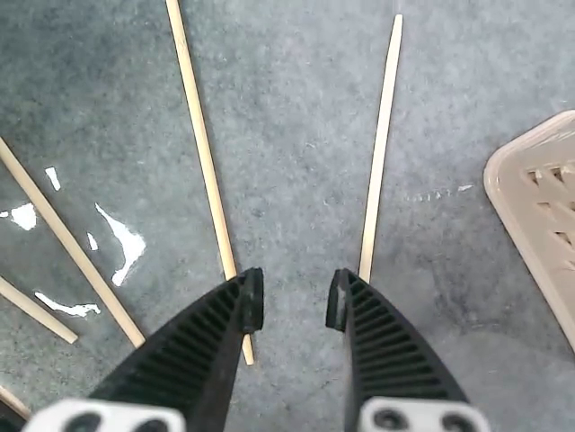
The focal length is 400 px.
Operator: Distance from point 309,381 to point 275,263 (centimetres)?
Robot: 6.4
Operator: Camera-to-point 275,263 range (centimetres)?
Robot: 21.1
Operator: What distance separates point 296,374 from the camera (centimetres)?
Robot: 21.2
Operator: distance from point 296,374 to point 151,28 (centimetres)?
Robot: 19.2
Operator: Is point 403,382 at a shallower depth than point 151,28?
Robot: yes
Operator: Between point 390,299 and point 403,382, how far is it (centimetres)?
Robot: 13.4
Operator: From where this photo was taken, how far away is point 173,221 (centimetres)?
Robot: 20.6
